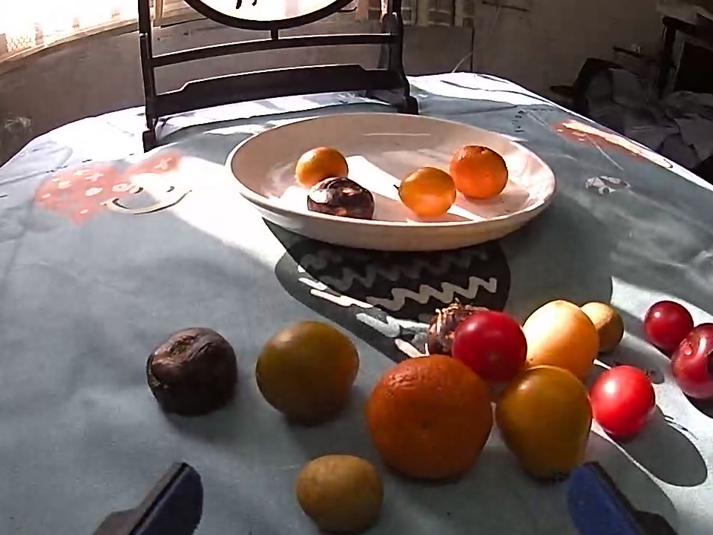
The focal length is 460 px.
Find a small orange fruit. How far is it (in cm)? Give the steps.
Position in the image: (430, 418)
Opposite edges: (396, 471), (461, 363)
Size in the image = sqrt((461 - 396)^2 + (471 - 363)^2) = 126 px
True size: about 4.5 cm
Distance from the camera = focal length * true size / size in the image = 460 * 4.5 / 126 = 16.4 cm
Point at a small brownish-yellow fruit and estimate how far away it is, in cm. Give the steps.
Position in the image: (340, 492)
Opposite edges: (296, 494), (382, 494)
Size in the image = 382 - 296 = 86 px
True size: about 2.8 cm
Distance from the camera = focal length * true size / size in the image = 460 * 2.8 / 86 = 15.0 cm
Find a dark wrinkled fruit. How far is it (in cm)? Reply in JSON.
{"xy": [191, 371], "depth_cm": 17.8}
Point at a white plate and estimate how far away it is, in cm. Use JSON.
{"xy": [385, 147], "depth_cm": 42.3}
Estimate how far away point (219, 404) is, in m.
0.187
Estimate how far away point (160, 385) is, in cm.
17.7
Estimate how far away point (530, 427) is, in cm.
15.5
